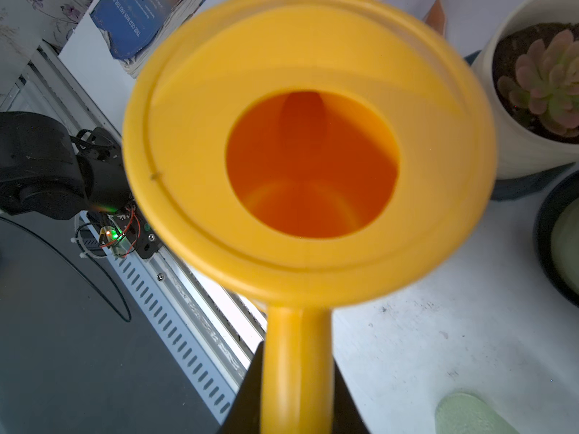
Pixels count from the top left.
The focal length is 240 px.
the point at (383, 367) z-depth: 0.258 meters
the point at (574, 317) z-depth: 0.220 meters
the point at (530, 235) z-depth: 0.231 meters
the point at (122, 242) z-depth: 0.341 meters
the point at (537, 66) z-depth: 0.168 meters
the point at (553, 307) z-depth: 0.224 meters
